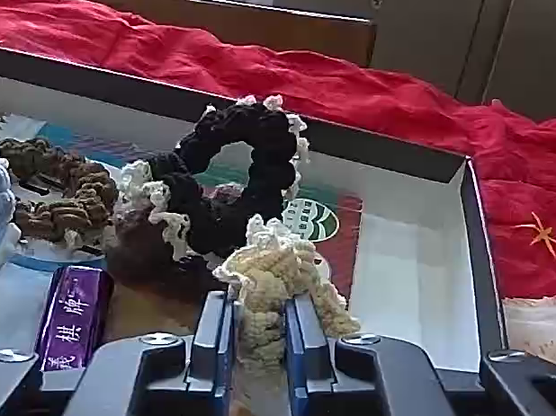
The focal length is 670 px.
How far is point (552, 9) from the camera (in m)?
1.184
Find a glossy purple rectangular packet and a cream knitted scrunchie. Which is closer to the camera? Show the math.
Glossy purple rectangular packet: at (75, 314), depth ≈ 20.0 cm
Cream knitted scrunchie: at (280, 282), depth ≈ 14.3 cm
Depths: 14.3 < 20.0
Closer: cream knitted scrunchie
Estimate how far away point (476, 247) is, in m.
0.245
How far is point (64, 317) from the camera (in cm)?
19.8
